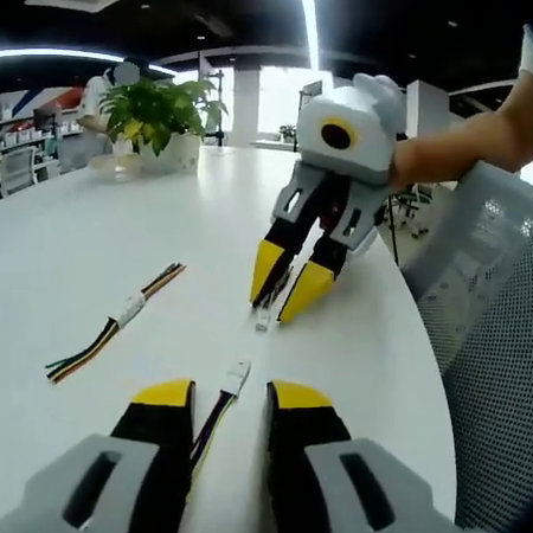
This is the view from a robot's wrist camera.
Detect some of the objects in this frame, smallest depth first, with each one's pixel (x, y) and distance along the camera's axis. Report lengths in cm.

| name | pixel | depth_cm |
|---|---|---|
| green potted plant | [166, 122] | 58.6 |
| computer monitor | [46, 117] | 257.4 |
| green potted plant | [287, 133] | 357.9 |

